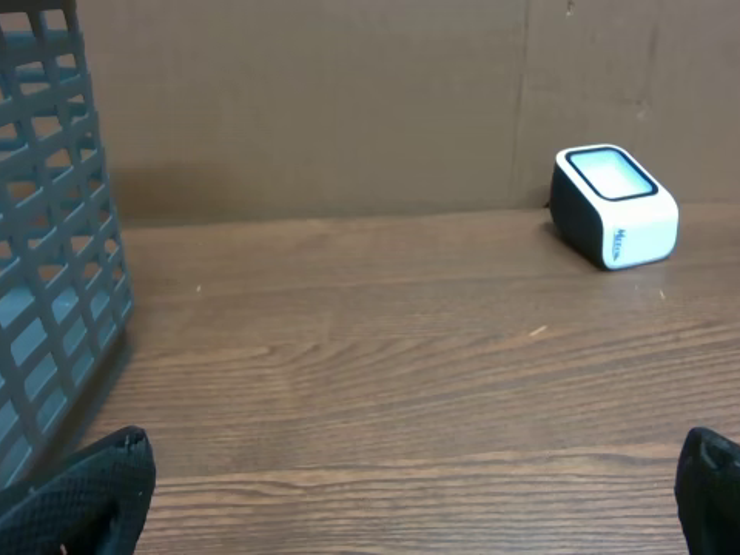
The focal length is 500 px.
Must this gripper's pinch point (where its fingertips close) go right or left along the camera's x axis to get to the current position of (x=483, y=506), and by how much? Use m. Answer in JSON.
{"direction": "right", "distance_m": 0.056}

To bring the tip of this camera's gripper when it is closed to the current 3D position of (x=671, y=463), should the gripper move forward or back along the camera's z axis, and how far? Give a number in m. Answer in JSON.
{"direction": "back", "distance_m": 0.017}

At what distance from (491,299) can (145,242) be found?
395 mm

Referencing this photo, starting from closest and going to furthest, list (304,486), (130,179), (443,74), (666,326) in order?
(304,486) → (666,326) → (443,74) → (130,179)

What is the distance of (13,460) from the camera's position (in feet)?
0.835

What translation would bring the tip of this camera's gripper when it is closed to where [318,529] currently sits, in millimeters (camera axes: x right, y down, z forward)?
(-33, 99, 170)

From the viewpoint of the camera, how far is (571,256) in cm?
50.0

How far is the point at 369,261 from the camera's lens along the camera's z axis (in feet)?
1.692

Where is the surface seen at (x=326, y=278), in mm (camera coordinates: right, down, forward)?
(-41, 1, 493)

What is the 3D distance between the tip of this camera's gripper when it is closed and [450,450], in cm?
22.2

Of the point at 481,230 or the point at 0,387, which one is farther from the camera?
the point at 481,230

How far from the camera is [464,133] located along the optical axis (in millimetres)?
574

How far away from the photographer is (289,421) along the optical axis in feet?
1.094

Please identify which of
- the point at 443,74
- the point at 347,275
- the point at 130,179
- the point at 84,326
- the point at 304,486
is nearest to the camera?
the point at 304,486

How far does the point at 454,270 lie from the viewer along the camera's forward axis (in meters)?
0.490

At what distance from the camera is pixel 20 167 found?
26.0 cm

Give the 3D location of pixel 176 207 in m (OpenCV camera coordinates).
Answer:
(-0.234, -0.085, 0.628)

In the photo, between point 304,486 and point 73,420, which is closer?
point 304,486

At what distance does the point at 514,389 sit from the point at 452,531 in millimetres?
117

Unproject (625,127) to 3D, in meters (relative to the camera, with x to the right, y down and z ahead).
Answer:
(0.299, -0.176, 0.563)

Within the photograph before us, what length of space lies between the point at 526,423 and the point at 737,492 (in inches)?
10.25

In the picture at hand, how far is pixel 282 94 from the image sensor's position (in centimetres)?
56.0

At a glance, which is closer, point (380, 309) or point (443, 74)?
point (380, 309)

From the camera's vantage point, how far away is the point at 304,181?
0.608 metres

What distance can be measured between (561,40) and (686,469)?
1.801 feet

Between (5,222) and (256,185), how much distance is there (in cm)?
37.3

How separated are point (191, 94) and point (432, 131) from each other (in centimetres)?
26.9
